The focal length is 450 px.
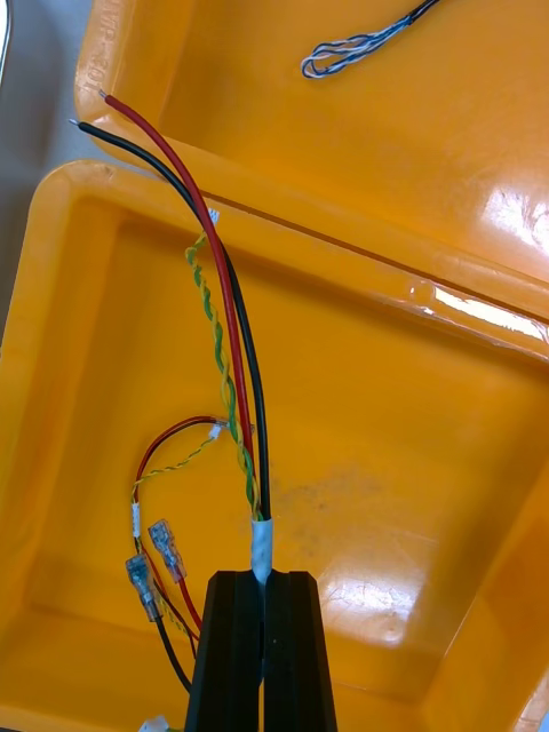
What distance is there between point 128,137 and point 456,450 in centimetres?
25.5

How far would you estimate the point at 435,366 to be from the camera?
0.903 ft

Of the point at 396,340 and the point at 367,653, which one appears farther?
the point at 367,653

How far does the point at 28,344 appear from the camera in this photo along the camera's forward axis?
20.0cm

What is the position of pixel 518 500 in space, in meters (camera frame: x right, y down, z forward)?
(0.170, 0.090, 0.300)

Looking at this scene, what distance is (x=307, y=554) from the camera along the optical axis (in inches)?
11.97

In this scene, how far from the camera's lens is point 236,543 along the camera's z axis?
30.0 centimetres

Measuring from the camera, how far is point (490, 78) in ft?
0.780

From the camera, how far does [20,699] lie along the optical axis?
0.841 feet

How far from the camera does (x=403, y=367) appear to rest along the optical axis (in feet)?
0.901

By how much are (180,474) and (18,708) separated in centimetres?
15.5

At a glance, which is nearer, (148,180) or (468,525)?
(148,180)

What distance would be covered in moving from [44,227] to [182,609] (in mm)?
260

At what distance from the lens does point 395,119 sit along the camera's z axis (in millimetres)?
241

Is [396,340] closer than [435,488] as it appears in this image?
Yes

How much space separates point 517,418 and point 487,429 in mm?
20

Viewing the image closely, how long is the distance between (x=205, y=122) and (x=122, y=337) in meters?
0.127

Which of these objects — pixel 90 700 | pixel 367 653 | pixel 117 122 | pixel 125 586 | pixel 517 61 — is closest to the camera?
pixel 117 122

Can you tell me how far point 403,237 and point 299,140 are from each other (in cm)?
9.2

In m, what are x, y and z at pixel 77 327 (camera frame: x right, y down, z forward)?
(-0.101, -0.020, 0.243)

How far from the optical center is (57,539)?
29.5 cm

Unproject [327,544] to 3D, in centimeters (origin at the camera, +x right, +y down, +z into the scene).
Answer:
(4.2, 12.1, 30.3)

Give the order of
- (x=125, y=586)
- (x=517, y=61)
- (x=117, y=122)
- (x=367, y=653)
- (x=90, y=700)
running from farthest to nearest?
(x=367, y=653) > (x=125, y=586) > (x=90, y=700) > (x=517, y=61) > (x=117, y=122)
